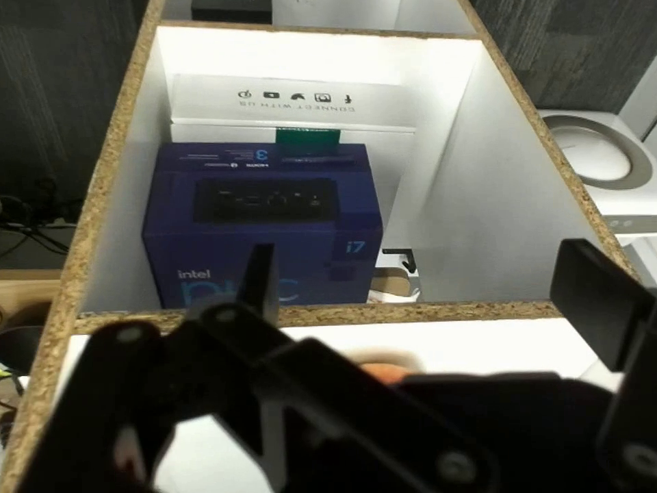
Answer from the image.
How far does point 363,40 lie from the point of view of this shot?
46.8 centimeters

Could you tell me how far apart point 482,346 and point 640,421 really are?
22.1 centimeters

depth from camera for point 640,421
7.5 centimeters

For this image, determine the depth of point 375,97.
49.5 centimeters

